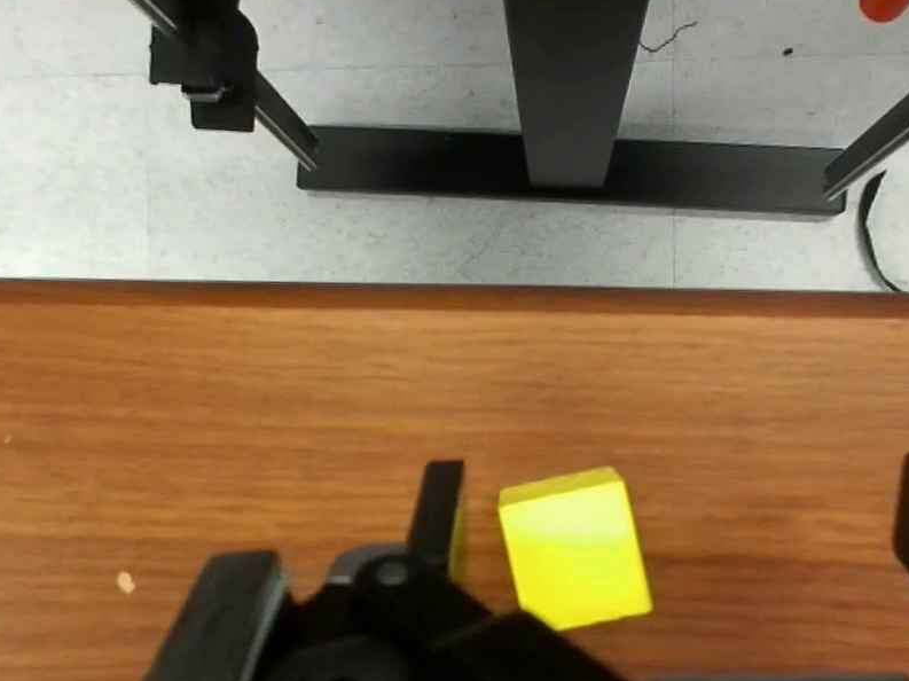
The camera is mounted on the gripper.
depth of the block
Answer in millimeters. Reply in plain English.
The block lies at roughly 206 mm from the camera.
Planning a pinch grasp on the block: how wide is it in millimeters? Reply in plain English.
A grasp on the block requires a jaw opening of about 33 mm.
